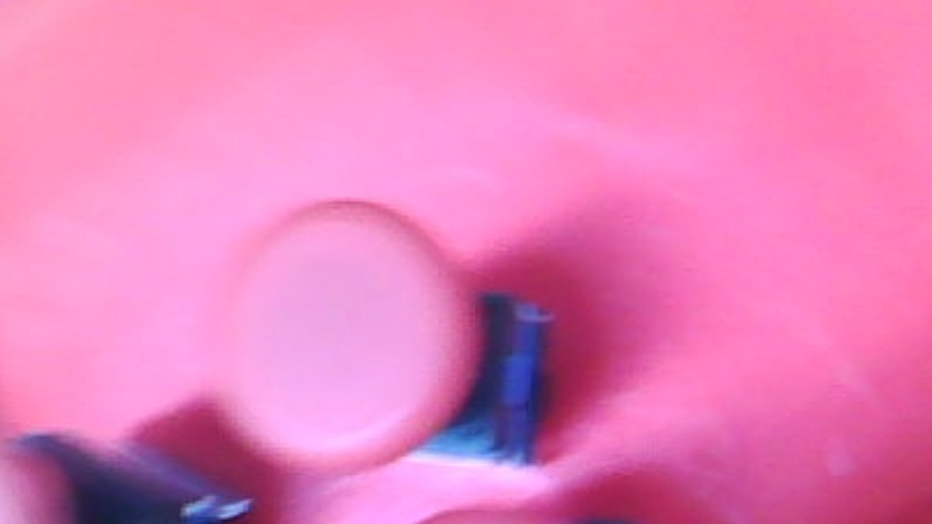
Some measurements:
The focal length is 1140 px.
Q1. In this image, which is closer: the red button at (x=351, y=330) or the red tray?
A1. The red button is the nearer one.

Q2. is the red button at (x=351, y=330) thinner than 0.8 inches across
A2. Nope.

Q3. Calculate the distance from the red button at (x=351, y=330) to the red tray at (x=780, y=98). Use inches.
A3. roughly 4.4 inches

